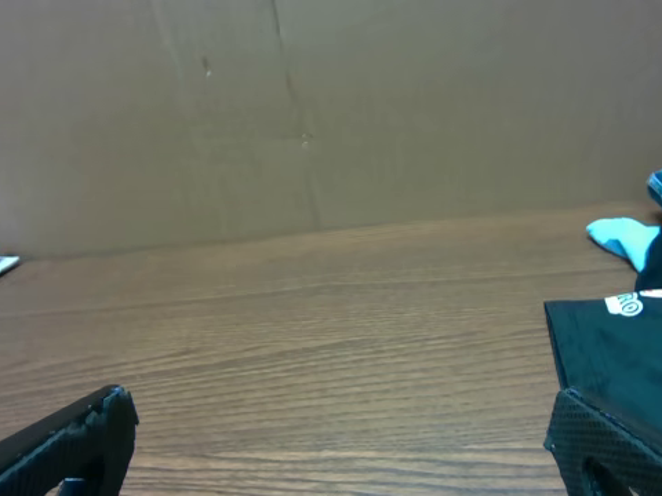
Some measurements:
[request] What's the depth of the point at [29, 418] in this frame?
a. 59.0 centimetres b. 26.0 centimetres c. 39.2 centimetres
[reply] c
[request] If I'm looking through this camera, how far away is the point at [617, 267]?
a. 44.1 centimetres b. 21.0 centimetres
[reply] a
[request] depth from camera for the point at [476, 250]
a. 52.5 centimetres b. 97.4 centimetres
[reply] a
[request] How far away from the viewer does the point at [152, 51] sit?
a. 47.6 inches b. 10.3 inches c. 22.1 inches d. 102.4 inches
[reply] c
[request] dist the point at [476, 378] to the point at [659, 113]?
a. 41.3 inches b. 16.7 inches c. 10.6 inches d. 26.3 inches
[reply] b
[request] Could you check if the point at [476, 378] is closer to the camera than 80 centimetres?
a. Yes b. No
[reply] a
